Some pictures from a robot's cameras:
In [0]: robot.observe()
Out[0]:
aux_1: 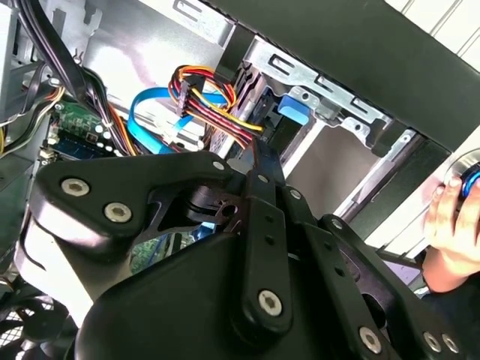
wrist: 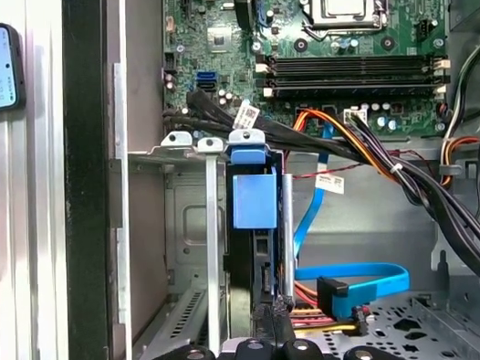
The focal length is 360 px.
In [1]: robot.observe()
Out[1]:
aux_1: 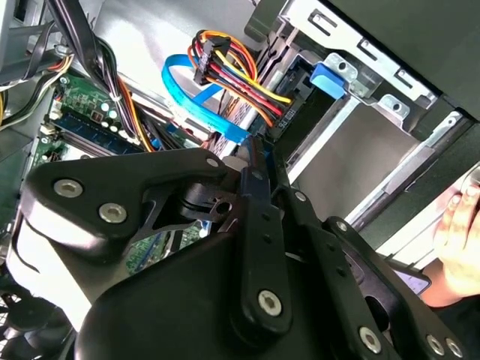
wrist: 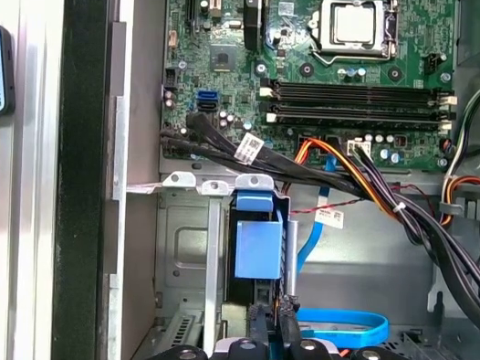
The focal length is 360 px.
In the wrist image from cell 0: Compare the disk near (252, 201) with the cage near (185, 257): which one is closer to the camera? The disk.
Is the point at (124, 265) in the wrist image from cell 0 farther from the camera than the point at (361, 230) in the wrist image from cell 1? No.
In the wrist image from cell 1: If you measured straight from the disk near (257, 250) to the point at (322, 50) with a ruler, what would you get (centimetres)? 20.2cm.
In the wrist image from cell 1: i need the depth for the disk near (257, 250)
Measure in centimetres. 16.5cm.
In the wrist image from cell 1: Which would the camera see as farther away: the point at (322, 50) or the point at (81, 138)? The point at (322, 50).
